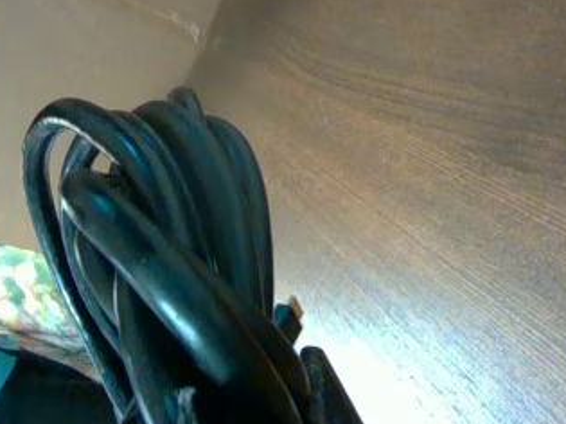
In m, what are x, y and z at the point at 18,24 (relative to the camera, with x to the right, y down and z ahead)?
(-0.360, -0.256, 0.762)

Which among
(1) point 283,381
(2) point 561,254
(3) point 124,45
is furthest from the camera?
(3) point 124,45

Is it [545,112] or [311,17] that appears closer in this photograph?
[545,112]

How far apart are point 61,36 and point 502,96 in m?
0.656

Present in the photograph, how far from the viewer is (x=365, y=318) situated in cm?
37.4

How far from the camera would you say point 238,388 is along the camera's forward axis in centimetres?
7.9

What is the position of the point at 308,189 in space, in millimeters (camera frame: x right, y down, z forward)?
(20, -19, 479)

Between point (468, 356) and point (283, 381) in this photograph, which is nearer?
point (283, 381)

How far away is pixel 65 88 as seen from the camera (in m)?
0.816

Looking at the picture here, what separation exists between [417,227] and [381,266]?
0.121ft

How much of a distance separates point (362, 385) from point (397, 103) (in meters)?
0.189

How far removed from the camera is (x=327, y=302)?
0.414 metres

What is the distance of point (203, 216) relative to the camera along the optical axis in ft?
0.353

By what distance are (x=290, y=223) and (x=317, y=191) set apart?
0.040 metres

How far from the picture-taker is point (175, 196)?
10.4cm

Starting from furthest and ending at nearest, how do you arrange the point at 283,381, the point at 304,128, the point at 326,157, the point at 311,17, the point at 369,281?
the point at 311,17 > the point at 304,128 > the point at 326,157 > the point at 369,281 > the point at 283,381

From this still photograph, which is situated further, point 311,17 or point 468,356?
point 311,17

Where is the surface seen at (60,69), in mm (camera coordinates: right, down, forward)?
(-317, -203, 803)

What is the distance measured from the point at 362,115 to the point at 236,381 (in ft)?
1.243

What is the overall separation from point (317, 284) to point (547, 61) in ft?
0.703

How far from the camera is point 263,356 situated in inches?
3.30

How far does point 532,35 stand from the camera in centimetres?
32.1

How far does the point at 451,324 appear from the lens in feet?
1.033
